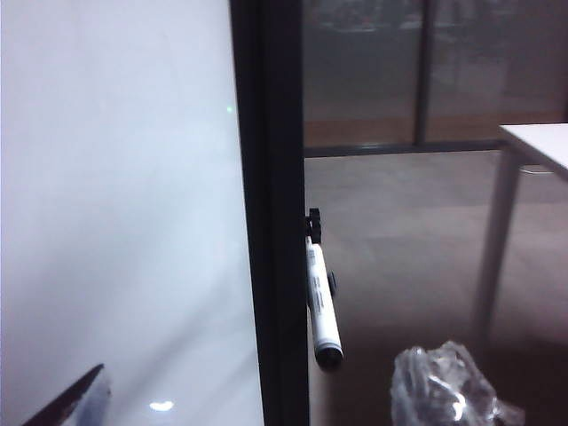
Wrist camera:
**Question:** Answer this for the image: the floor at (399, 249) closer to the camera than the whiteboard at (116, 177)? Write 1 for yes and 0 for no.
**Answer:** 0

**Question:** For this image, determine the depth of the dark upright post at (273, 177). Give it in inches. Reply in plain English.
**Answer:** Seen from the camera, the dark upright post at (273, 177) lies at a depth of 9.2 inches.

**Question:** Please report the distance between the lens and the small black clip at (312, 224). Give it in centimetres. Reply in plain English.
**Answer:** The camera sees the small black clip at (312, 224) at a depth of 25.6 centimetres.

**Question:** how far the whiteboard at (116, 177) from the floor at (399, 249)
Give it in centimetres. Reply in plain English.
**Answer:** The straight-line distance between the whiteboard at (116, 177) and the floor at (399, 249) is 175.0 centimetres.

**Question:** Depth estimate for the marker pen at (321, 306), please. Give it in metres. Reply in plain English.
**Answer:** The z-distance from the camera to the marker pen at (321, 306) is 0.257 metres.

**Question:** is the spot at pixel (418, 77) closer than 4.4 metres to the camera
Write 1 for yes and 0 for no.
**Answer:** 1

